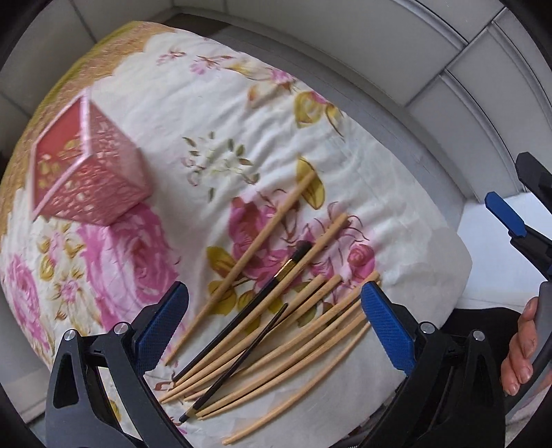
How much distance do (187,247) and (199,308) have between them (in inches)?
2.17

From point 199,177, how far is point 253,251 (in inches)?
3.25

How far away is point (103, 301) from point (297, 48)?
2.751 ft

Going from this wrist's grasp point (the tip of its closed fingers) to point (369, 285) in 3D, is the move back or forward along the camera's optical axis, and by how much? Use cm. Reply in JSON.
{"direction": "back", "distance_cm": 2.8}

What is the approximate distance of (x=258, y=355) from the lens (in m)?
0.167

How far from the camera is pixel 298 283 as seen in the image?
0.179m

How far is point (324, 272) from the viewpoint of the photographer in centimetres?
18.2

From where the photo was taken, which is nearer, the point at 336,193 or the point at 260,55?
the point at 336,193

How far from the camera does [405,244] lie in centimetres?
18.8

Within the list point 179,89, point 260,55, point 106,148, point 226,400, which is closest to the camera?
point 106,148

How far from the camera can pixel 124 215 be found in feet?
0.568

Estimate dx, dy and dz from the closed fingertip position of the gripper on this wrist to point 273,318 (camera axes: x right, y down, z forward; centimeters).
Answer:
(-0.2, 4.6, 4.2)

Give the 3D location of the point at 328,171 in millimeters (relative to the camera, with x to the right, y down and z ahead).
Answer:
(49, -50, 191)

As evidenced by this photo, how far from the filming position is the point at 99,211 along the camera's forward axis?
13.6cm

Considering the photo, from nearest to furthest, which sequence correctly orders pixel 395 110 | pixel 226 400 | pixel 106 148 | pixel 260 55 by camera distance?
pixel 106 148 → pixel 226 400 → pixel 395 110 → pixel 260 55

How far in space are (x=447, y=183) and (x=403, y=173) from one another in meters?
0.608

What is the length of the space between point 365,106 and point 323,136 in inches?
21.06

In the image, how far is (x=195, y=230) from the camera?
17.8 cm

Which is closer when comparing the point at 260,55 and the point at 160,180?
the point at 160,180

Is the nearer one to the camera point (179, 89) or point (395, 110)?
point (179, 89)

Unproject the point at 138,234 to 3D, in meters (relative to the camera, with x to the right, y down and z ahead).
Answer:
(-0.131, 0.008, 0.173)

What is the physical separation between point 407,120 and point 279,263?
2.131 ft

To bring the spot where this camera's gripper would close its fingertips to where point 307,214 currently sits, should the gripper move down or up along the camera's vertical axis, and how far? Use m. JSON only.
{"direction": "up", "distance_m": 0.045}

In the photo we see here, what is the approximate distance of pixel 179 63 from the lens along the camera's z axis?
0.196 metres

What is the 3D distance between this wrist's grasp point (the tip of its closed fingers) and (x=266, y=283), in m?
0.050

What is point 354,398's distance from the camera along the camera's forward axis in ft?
0.544

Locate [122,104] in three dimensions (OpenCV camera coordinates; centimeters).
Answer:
(-19.6, -15.4, 18.5)
